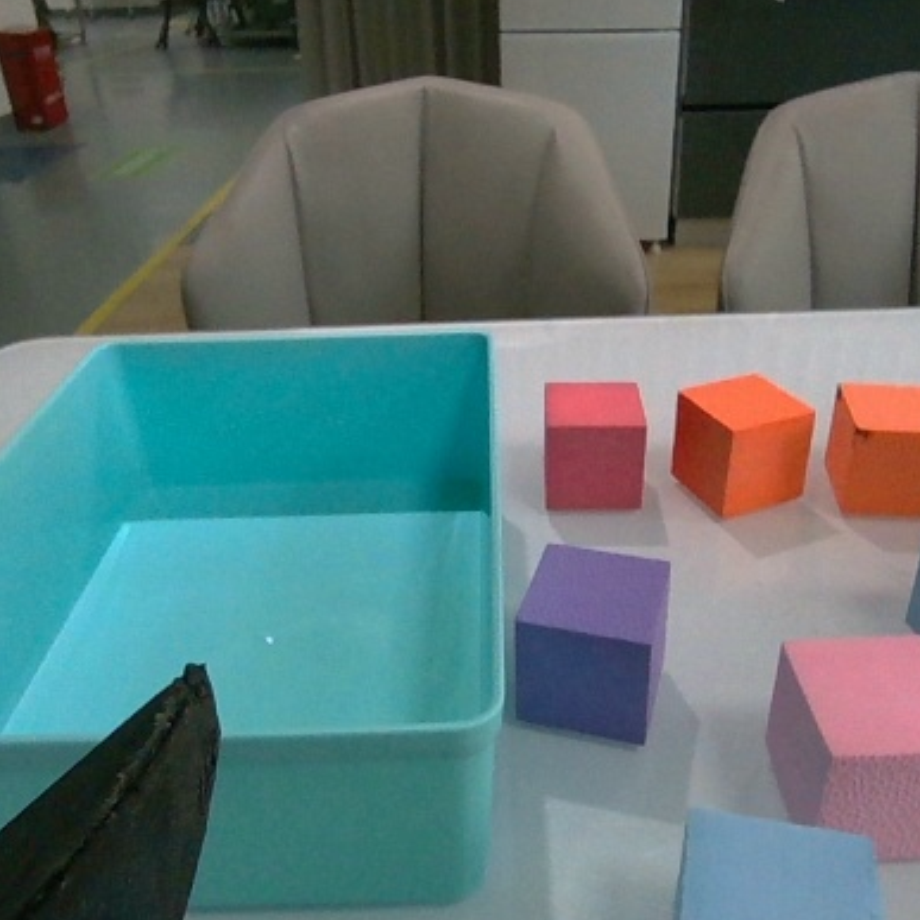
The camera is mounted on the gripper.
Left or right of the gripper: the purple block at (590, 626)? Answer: Right, judging by the image.
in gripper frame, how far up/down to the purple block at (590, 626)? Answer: You'd move 18.6cm down.
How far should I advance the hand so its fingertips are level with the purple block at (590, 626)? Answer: About 22.8cm, forward only.
